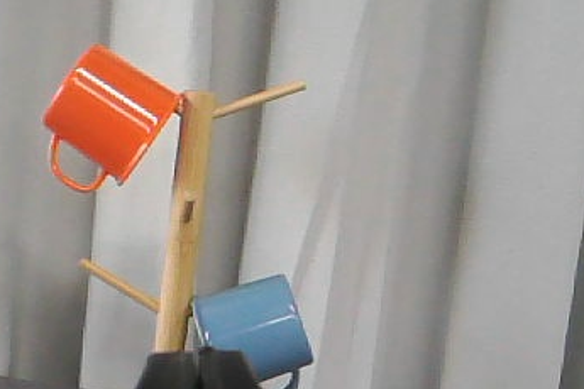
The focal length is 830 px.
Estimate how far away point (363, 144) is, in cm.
67.1
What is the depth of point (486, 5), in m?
0.656
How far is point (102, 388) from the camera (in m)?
0.764
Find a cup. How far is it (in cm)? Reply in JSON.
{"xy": [109, 110], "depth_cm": 52.8}
